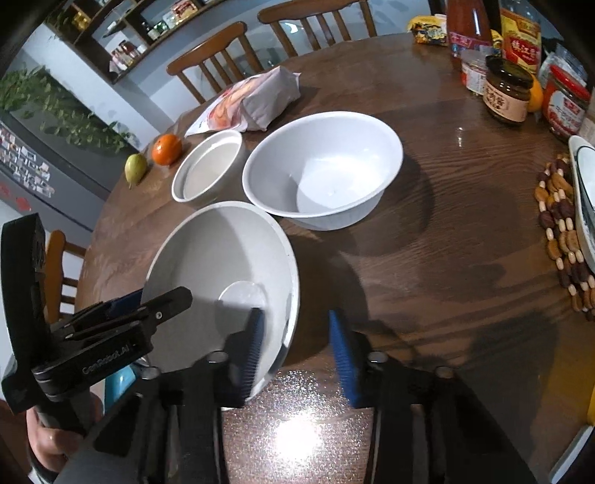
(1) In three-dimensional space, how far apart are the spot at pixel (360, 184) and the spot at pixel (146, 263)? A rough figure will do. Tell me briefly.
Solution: 293 mm or so.
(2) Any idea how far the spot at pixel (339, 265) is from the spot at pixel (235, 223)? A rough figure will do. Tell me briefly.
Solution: 83 mm
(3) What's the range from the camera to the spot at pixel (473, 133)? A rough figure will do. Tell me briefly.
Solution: Looks like 158 mm.
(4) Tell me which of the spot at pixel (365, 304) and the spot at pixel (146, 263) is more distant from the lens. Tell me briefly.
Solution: The spot at pixel (146, 263) is deeper.
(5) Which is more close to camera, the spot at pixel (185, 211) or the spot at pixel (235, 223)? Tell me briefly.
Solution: The spot at pixel (235, 223), I think.
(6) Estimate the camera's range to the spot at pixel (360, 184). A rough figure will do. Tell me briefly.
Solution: Estimated at 179 mm.
